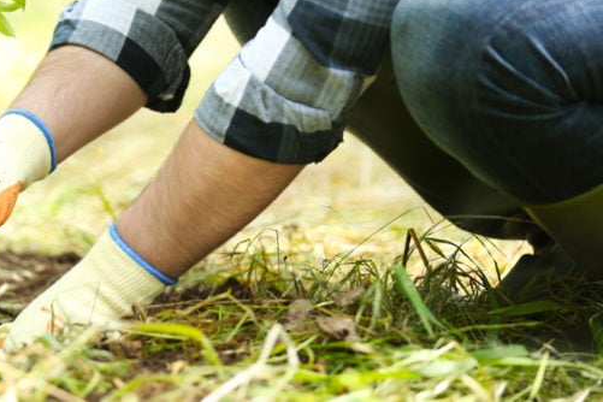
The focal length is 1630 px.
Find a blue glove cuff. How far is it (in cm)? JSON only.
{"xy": [140, 258], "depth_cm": 141.5}
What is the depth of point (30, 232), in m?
2.045
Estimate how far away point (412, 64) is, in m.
1.346
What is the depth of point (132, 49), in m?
1.568
